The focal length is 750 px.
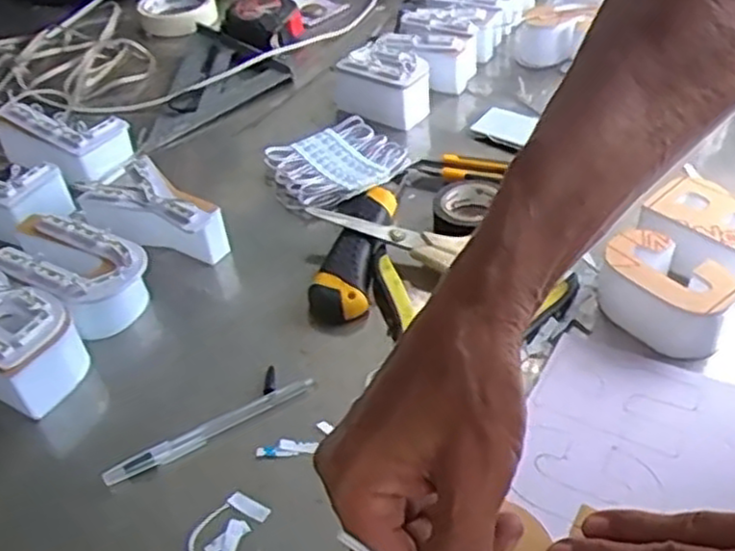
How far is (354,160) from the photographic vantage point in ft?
2.096

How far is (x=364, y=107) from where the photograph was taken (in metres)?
0.693

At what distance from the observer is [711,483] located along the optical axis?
1.318 feet

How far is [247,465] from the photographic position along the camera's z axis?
438 mm

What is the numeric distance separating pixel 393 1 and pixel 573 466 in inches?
26.32

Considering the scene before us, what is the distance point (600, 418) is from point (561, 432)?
26 millimetres

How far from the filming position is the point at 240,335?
1.699 feet

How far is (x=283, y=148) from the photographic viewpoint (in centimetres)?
65.8

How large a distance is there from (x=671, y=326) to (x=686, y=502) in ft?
0.386

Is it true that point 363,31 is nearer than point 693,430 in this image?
No

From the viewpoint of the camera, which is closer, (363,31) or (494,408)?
(494,408)

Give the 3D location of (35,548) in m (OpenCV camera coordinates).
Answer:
(-0.182, 0.149, 0.410)

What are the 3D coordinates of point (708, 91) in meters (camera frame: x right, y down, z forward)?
(0.150, -0.081, 0.330)

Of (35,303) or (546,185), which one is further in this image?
(35,303)

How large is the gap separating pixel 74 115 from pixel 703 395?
0.627m

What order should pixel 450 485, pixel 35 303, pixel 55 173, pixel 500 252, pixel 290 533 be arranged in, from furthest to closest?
pixel 55 173
pixel 35 303
pixel 290 533
pixel 500 252
pixel 450 485

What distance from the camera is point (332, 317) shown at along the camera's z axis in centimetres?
51.6

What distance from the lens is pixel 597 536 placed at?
325 millimetres

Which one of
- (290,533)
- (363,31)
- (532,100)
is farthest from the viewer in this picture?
(363,31)

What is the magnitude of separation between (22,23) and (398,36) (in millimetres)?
497

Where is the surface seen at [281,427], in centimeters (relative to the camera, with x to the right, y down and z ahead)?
(-5.3, 9.3, 45.9)

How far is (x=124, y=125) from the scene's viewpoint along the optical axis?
2.147 feet

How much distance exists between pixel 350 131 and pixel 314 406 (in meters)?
0.300
